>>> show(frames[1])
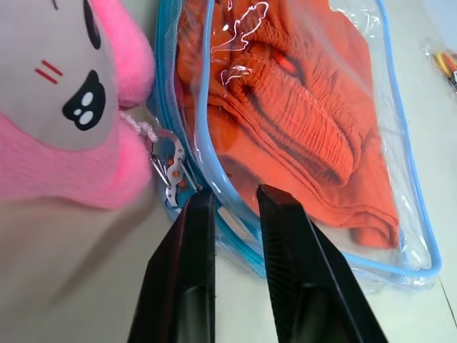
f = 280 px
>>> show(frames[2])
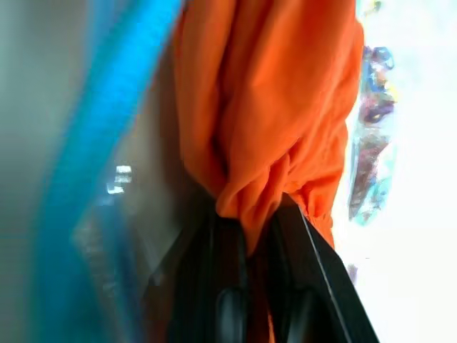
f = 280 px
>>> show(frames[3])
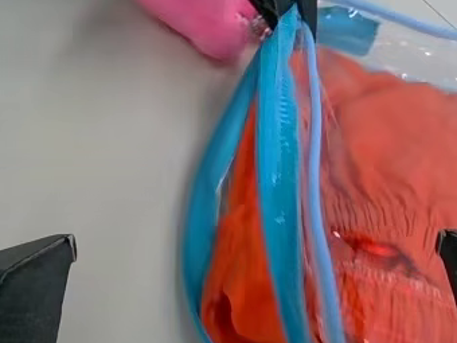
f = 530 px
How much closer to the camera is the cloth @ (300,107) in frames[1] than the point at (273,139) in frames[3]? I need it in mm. 45mm.
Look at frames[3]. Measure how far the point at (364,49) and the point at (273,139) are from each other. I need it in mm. 146mm.
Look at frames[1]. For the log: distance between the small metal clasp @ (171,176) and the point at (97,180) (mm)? 26mm.
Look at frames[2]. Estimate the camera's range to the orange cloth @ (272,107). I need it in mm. 63mm.
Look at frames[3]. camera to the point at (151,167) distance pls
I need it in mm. 250mm.
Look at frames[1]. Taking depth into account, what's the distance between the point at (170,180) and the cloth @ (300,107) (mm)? 78mm.
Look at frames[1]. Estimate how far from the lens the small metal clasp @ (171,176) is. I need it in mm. 105mm.
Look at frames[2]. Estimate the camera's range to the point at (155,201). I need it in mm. 79mm.
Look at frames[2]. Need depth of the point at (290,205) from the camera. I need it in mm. 69mm.
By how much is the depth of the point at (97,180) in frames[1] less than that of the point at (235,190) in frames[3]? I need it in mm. 115mm.
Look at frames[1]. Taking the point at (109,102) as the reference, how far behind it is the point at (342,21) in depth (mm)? 132mm.
